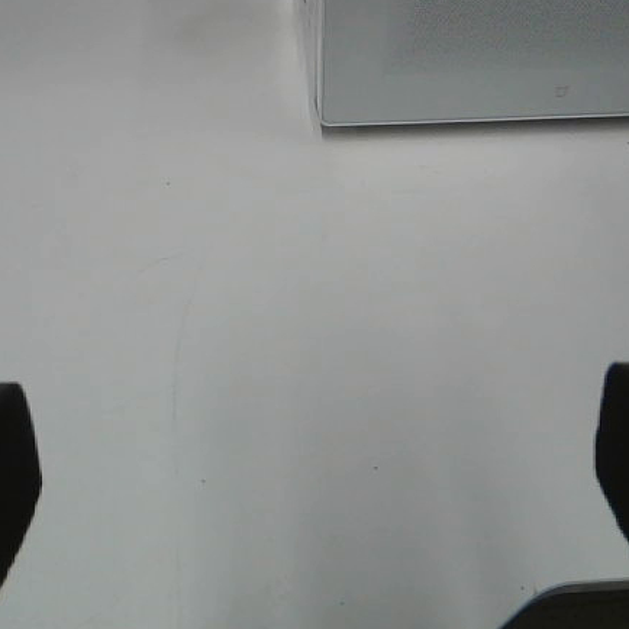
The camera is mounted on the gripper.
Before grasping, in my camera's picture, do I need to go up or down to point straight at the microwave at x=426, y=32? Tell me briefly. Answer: Go up to aim at the microwave.
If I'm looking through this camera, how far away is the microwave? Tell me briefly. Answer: Maybe 48.7 centimetres.
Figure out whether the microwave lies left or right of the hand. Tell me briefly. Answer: That's right.
